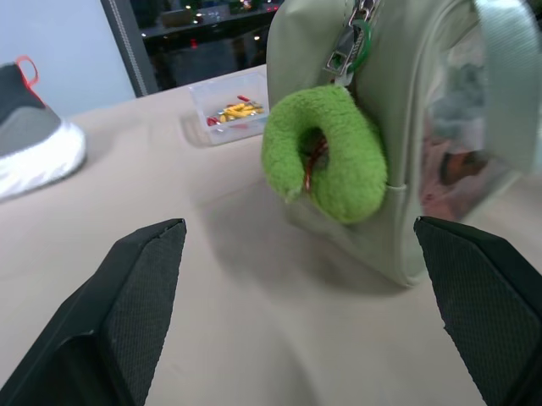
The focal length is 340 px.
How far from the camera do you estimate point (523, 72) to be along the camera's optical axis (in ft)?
0.384

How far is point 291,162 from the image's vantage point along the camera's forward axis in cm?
14.9

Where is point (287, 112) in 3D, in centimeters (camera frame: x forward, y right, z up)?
(14.9, 0.7, 4.1)

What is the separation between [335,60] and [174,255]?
0.344 feet

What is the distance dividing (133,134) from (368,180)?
1.245ft

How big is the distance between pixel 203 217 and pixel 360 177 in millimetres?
160

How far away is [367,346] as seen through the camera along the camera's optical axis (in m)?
0.158

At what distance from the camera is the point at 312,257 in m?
0.213

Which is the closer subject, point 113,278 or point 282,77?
point 113,278

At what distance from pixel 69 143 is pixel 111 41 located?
0.487m

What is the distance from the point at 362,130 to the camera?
0.445 ft

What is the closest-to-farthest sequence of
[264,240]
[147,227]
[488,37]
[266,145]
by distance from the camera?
[147,227], [488,37], [266,145], [264,240]

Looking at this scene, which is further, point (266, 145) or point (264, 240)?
point (264, 240)

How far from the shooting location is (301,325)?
0.173m

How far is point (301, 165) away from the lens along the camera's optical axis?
0.494ft

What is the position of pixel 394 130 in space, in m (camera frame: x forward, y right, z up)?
(0.135, 0.050, 0.030)

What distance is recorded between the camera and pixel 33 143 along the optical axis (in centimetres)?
33.5

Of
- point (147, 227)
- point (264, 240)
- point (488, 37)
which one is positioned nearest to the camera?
point (147, 227)

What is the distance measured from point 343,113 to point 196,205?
17.5 centimetres

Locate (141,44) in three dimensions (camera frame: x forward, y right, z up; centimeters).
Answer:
(75.9, -29.8, 37.0)

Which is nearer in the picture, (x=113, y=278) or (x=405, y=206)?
(x=113, y=278)

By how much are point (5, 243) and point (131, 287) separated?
0.925ft

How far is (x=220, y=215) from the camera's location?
0.263 meters
